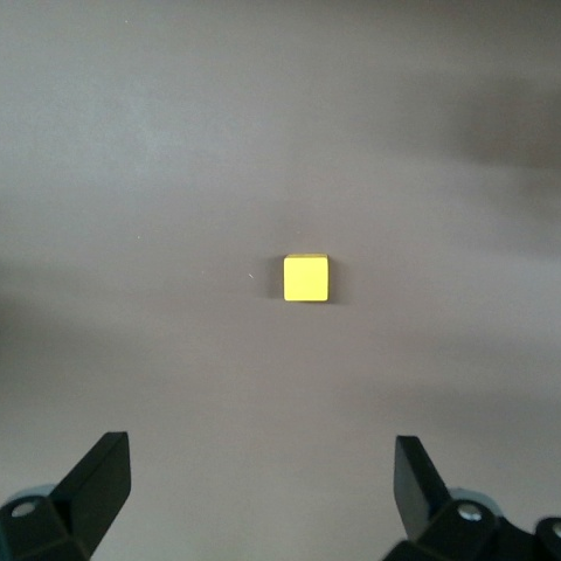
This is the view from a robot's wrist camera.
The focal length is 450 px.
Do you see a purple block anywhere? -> No
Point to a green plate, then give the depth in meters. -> No green plate in this image
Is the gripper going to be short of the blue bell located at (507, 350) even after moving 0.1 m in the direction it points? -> No blue bell visible
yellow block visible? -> Yes
